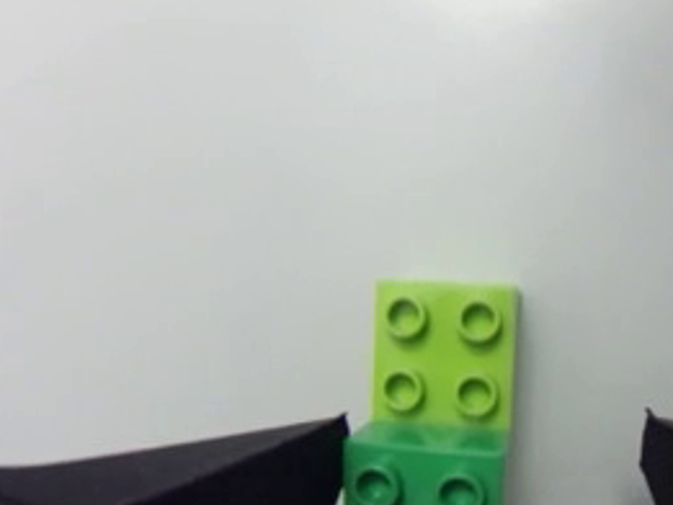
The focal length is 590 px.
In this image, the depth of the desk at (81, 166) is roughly 19.1 centimeters.
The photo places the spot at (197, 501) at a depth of 6.8 centimeters.
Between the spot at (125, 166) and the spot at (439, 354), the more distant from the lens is the spot at (125, 166).
